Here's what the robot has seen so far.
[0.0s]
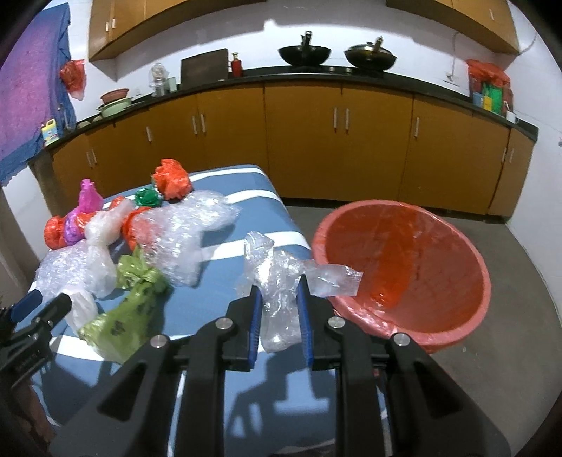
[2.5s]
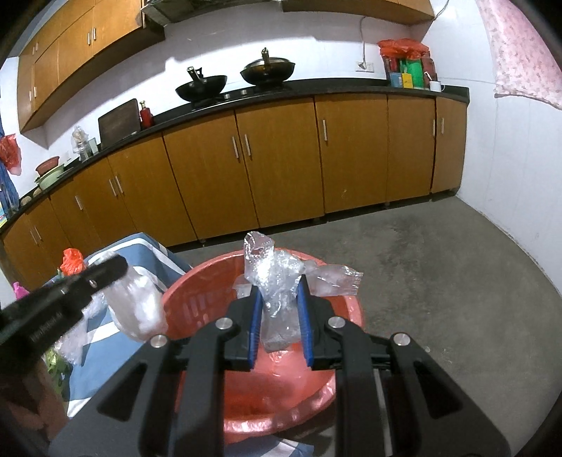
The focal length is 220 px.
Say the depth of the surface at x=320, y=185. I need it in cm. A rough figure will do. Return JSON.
{"result_cm": 111}

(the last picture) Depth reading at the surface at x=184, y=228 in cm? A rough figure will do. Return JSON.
{"result_cm": 115}

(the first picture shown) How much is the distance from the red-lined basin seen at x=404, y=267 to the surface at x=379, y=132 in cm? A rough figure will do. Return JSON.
{"result_cm": 81}

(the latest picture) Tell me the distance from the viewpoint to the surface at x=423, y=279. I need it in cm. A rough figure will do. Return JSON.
{"result_cm": 77}

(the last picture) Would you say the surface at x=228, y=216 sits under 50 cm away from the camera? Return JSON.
{"result": false}

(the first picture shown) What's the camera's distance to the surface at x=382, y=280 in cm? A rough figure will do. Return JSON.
{"result_cm": 43}

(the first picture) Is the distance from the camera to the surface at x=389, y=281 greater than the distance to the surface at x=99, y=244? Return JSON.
{"result": true}

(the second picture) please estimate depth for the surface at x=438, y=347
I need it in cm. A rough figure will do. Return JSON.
{"result_cm": 51}

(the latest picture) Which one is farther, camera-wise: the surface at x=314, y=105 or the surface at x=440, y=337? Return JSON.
{"result": "surface at x=314, y=105"}

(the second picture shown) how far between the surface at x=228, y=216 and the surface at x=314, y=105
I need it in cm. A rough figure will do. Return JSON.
{"result_cm": 73}

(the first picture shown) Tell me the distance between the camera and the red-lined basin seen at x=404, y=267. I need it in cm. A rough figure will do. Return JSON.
{"result_cm": 38}

